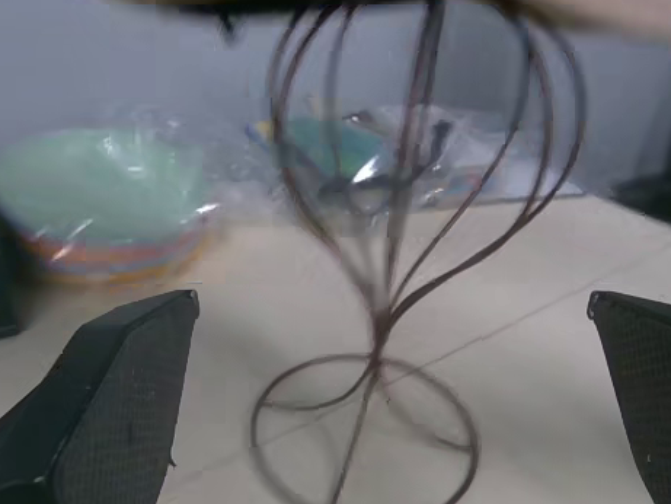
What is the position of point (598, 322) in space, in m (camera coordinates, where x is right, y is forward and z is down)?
(0.046, 0.099, 0.012)

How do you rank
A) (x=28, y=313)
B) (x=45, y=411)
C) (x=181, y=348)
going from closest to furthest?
(x=45, y=411) → (x=181, y=348) → (x=28, y=313)

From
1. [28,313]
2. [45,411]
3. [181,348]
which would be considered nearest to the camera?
[45,411]

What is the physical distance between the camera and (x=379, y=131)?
715mm

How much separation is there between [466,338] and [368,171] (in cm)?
24.4

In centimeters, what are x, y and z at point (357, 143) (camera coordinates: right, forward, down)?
(2.6, 67.3, -12.6)

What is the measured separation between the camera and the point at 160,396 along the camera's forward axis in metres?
0.084

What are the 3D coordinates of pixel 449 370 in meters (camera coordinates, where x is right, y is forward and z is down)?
(0.089, 0.445, 0.093)

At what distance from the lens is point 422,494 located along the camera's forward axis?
0.347 meters

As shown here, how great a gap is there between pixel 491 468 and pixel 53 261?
384 mm

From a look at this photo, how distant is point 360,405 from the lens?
40.8 cm

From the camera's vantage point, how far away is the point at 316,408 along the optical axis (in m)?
0.398

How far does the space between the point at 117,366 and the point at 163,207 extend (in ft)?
1.665

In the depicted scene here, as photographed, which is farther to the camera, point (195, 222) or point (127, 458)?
point (195, 222)

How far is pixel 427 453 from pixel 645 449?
308mm

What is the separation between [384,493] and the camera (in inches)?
13.63

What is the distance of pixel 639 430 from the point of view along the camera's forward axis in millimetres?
87

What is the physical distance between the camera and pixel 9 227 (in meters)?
0.483

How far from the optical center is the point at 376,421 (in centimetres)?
39.6

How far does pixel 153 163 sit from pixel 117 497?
1.881 feet

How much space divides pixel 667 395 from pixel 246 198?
0.601 m

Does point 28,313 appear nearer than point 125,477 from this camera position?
No
